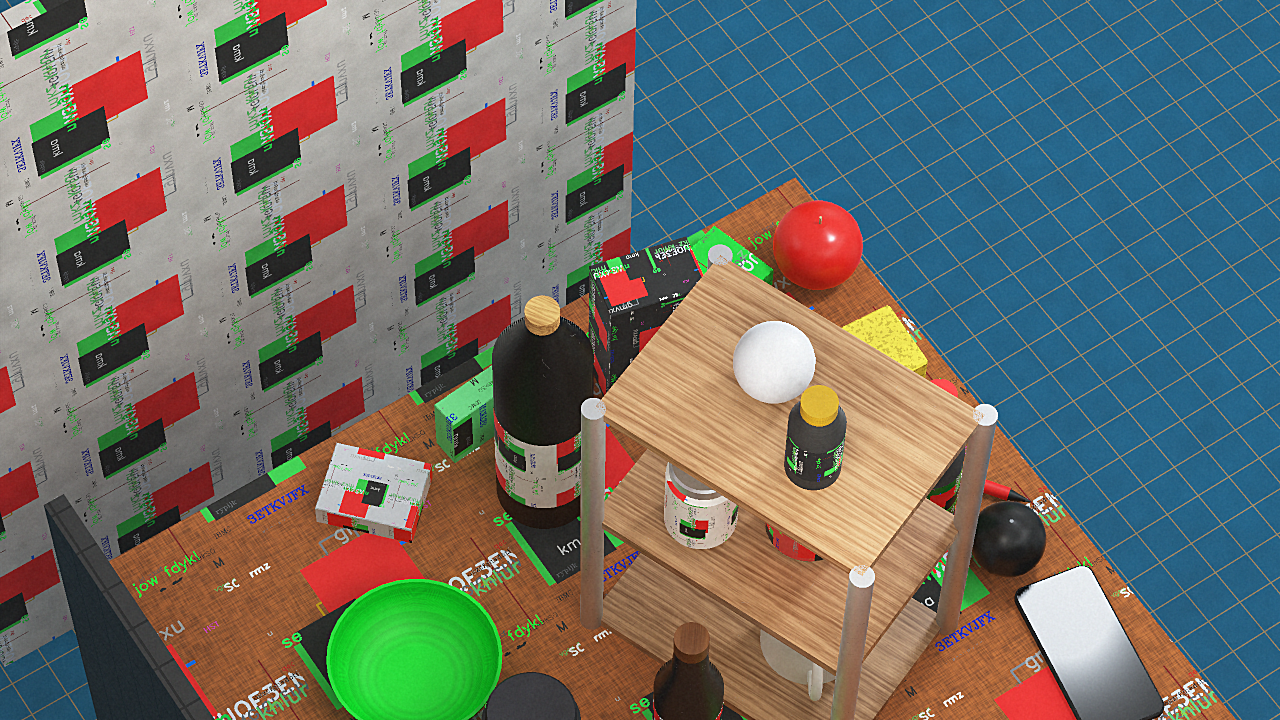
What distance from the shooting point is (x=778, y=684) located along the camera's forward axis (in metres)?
3.43

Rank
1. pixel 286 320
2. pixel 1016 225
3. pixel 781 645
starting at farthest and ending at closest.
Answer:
pixel 1016 225, pixel 286 320, pixel 781 645

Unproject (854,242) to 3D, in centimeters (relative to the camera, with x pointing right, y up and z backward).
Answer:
(20.0, 10.9, -360.2)

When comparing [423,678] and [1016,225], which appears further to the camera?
[1016,225]

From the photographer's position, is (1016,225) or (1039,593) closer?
(1039,593)

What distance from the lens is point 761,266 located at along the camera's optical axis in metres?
3.63

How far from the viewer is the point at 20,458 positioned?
386.1 cm

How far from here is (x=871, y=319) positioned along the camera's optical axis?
358.9 cm

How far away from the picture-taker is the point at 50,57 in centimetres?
337.0

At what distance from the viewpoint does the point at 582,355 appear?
332.0 cm

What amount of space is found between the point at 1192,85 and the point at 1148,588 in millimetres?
675

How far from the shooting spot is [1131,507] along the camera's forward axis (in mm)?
4297

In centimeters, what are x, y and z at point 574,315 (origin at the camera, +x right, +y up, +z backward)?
(-6.1, 4.2, -363.1)

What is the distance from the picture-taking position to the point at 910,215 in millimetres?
4487

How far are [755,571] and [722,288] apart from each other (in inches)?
9.91

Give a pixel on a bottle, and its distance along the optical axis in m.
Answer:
(540,414), 3.335 m

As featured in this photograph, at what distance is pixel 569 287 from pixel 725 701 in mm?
946

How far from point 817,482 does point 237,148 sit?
824 millimetres
